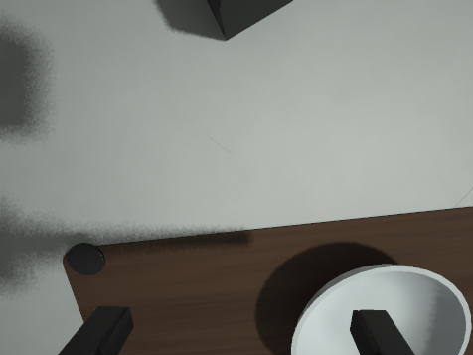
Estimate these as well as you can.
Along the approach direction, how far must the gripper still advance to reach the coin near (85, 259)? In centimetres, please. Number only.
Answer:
5.2
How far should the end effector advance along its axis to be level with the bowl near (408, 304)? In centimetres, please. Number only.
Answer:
5.7
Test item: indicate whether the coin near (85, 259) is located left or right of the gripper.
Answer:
left
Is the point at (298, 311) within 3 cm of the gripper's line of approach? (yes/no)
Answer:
No
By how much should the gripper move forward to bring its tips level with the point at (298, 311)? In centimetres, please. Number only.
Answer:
5.8
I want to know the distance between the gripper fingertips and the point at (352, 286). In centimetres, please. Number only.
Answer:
9.3
